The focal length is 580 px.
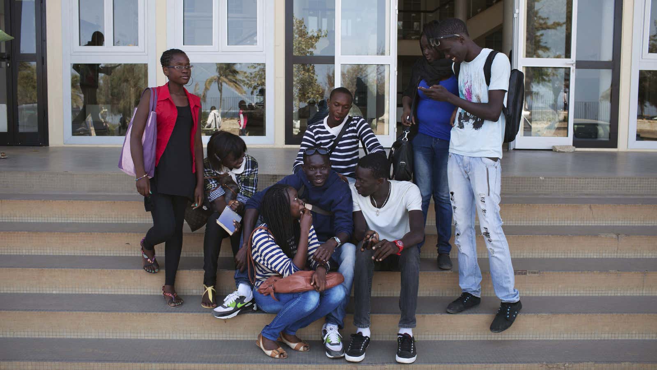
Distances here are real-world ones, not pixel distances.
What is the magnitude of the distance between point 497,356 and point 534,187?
98.5 inches

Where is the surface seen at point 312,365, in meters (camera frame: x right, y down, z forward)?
(-0.09, 1.02, 3.25)

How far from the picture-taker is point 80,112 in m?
8.70

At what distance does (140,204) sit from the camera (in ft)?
15.6

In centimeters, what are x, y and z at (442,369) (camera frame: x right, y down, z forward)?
(65, 105, 327)

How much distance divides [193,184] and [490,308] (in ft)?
6.89

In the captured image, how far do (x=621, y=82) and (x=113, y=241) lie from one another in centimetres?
790

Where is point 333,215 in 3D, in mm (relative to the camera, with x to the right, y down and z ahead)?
(33, 193, 3680)

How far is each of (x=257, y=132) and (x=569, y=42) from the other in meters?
4.95

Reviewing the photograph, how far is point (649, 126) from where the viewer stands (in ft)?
29.6

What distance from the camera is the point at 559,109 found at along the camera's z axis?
29.3 ft

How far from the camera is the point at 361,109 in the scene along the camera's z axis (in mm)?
8672

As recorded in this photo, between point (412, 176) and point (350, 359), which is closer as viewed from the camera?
point (350, 359)

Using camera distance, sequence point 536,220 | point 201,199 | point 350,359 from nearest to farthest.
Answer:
point 350,359 < point 201,199 < point 536,220

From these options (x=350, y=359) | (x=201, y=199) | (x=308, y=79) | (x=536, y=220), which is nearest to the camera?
(x=350, y=359)

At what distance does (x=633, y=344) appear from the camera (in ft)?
11.7

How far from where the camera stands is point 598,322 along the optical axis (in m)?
3.64

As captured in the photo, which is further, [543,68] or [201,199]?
[543,68]

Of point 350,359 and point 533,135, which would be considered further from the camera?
point 533,135

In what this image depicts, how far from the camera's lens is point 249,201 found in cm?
363

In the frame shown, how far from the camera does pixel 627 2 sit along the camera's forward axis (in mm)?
8766

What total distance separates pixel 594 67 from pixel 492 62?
21.6 feet

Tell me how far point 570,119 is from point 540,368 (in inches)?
256
